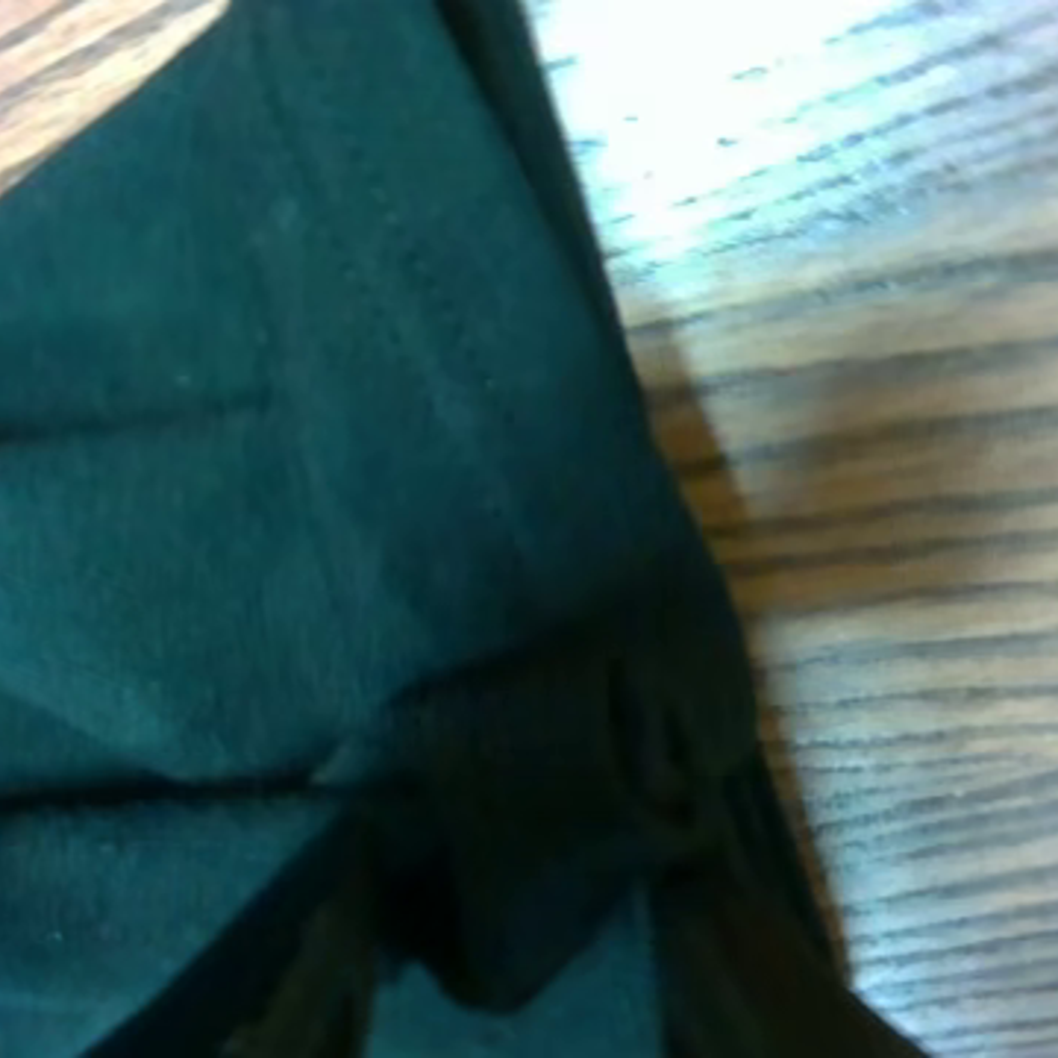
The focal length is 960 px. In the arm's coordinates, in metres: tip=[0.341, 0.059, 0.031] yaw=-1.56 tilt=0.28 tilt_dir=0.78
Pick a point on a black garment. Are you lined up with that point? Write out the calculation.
Black garment: pixel (157, 621)
Spot straight below the gripper: (563, 712)
Error right in the image ≈ -0.056 m
Error up in the image ≈ 0.013 m
Image right, in the arm's axes = (cos(yaw), sin(yaw)) = (cos(-1.56), sin(-1.56)) = (0.011, -1.000)
Image up, in the arm's axes = (-sin(yaw), cos(yaw)) = (1.000, 0.011)
Move = error right × image right + error up × image up = -0.056 × (0.011, -1.000) + 0.013 × (1.000, 0.011) = (0.012, 0.056) m
Target = tip + move = (0.341, 0.059) + (0.012, 0.056) = (0.353, 0.115) m
Length of the move = √(0.012² + 0.056²) = 0.057 m
Lined up (within 0.02 m)? 0.057 ≥ 0.02, so no
